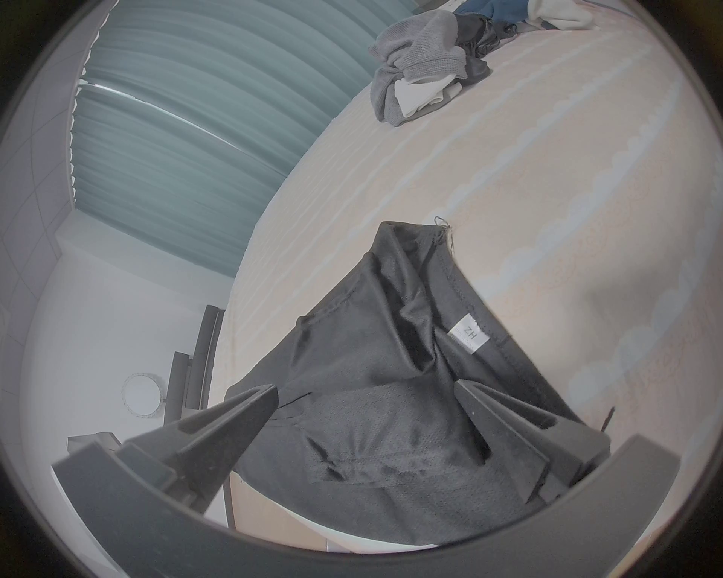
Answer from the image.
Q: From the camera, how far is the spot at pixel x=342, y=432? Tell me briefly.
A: The spot at pixel x=342, y=432 has a depth from the camera of 13.4 cm.
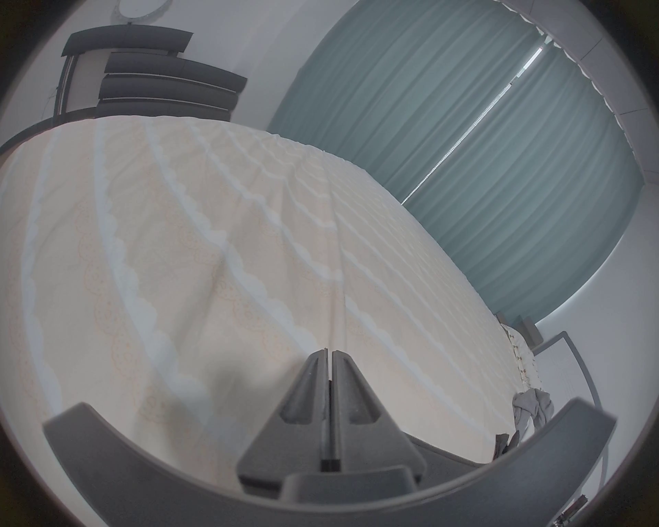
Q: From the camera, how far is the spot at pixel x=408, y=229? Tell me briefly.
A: The spot at pixel x=408, y=229 has a depth from the camera of 58.6 cm.
